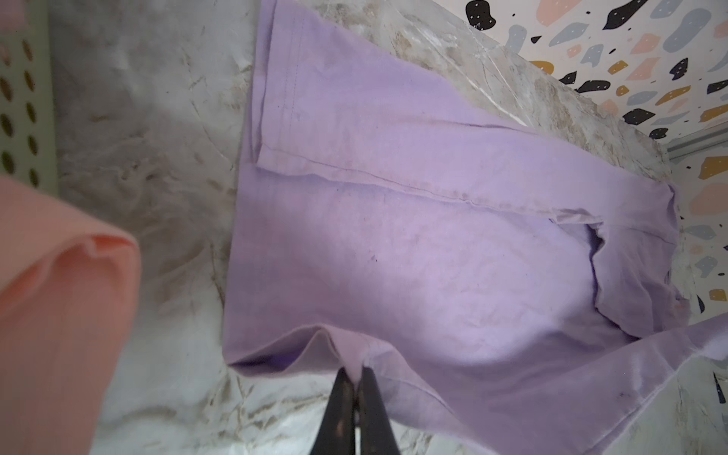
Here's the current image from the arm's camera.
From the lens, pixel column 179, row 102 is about 0.165 meters away.
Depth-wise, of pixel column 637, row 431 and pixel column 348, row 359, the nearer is pixel column 348, row 359.
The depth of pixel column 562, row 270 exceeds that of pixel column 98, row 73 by 0.149 meters.
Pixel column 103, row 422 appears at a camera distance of 0.128 meters.
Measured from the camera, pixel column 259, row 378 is 0.158 meters away.
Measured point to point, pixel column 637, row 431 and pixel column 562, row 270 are 0.216 meters apart.
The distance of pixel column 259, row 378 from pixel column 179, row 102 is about 0.172 meters.
